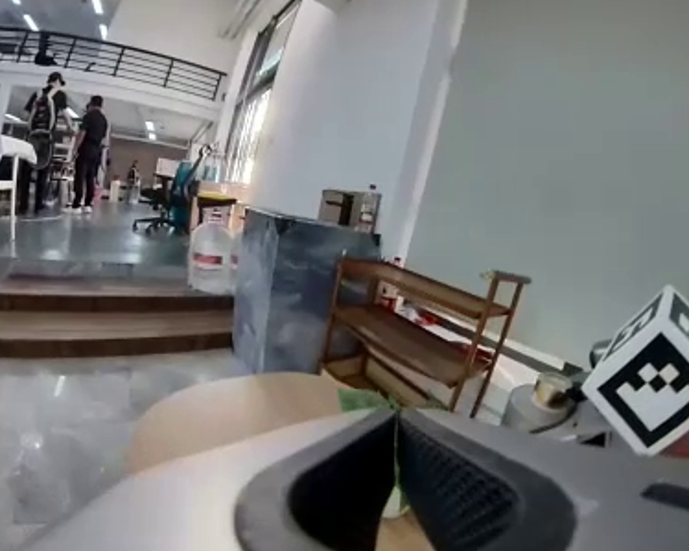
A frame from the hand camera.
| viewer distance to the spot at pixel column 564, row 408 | 17.4 centimetres |
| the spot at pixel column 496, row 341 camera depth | 113.9 centimetres |
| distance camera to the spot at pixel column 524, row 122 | 95.2 centimetres |
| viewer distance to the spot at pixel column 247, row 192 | 318.4 centimetres |
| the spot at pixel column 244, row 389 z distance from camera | 60.9 centimetres |
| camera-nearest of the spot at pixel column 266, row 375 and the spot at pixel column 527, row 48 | The spot at pixel column 266, row 375 |
